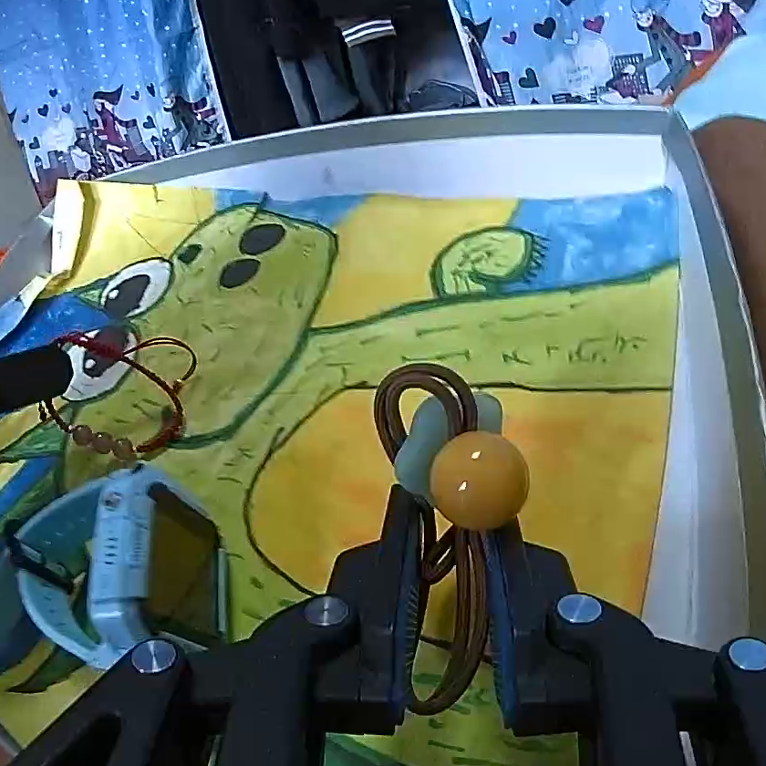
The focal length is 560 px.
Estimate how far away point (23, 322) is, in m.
0.253
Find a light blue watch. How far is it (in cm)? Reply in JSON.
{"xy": [120, 554], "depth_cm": 10.5}
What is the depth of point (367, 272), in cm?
21.0
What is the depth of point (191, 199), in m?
0.264
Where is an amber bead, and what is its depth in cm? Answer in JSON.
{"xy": [480, 481], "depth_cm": 9.0}
